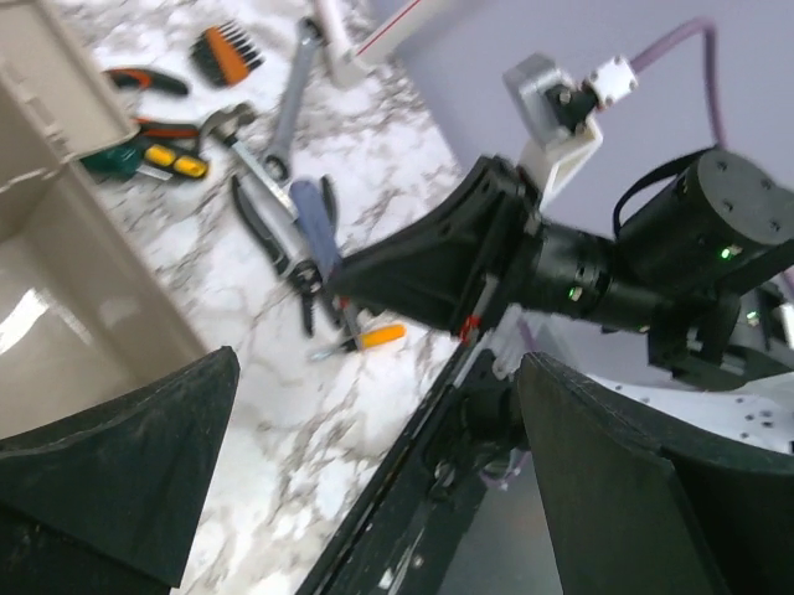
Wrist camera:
Tell me the sideways distance I'd have to cover to line up with the wrench seen at (277, 161). Answer in a sentence.
Answer: It comes to 11.6 cm to the left.
How far is the orange screwdriver seen at (390, 334) from my fingertips? Tell me briefly.
Answer: Roughly 38.3 cm.
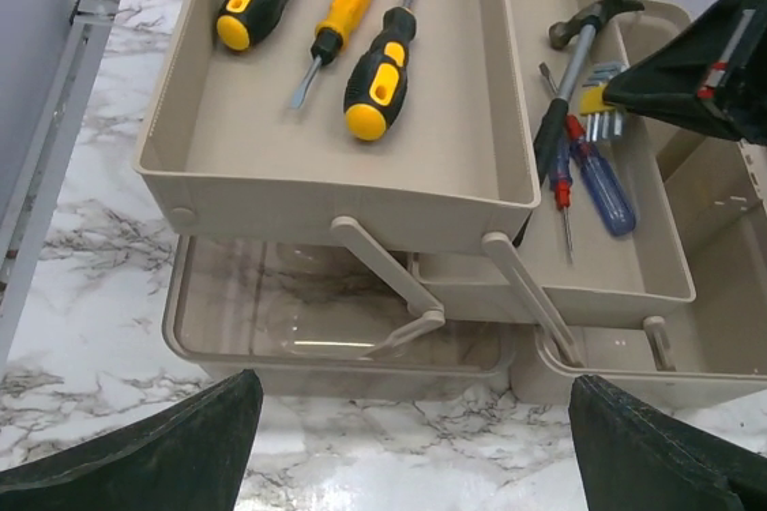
Tell me the sideways distance I'd have to cover to line up with the yellow-handled screwdriver seen at (376, 87). Answer in a sentence.
Answer: It comes to 2.5 cm to the left.
